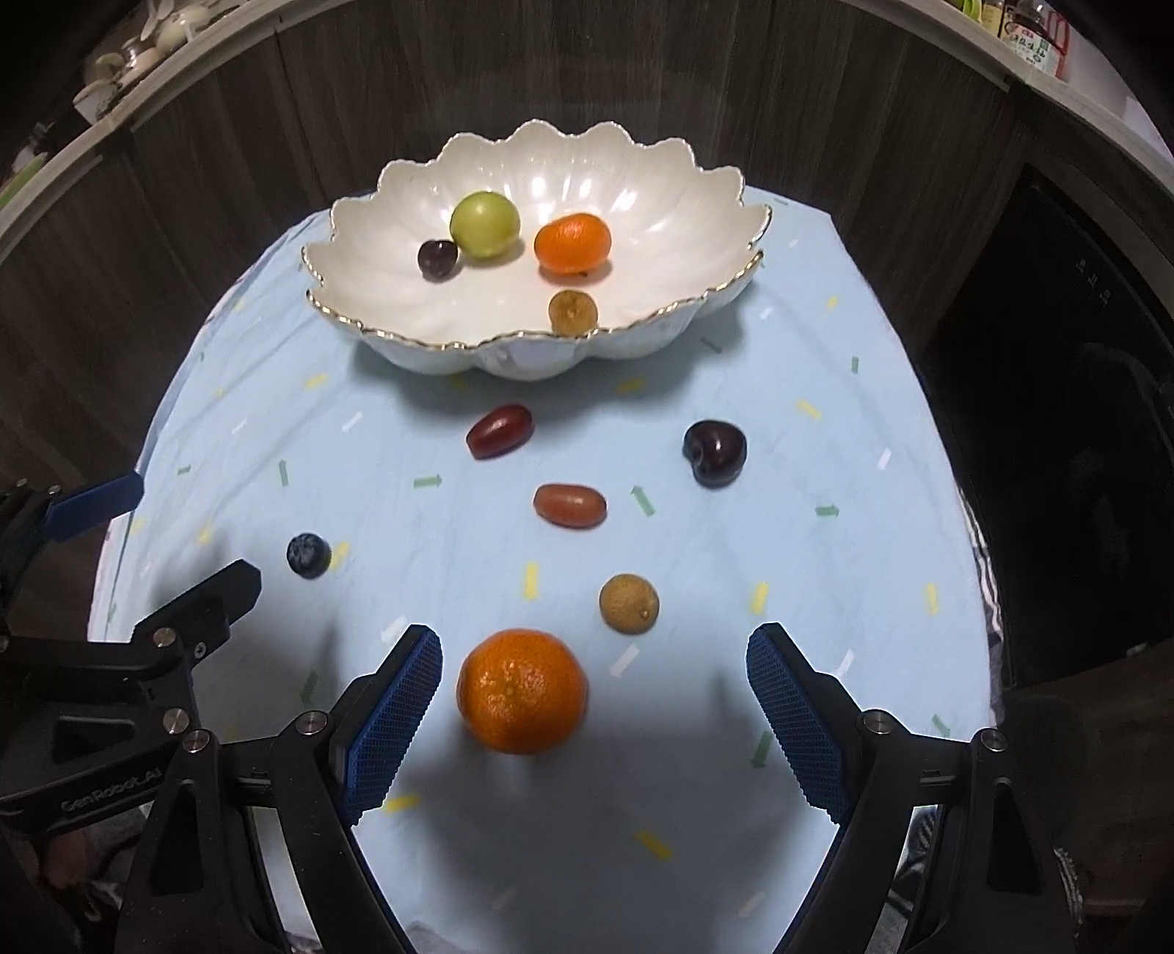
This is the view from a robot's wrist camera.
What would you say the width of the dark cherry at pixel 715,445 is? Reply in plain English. Somewhere near 2.9 cm.
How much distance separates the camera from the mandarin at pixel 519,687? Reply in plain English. Looks like 13.7 cm.
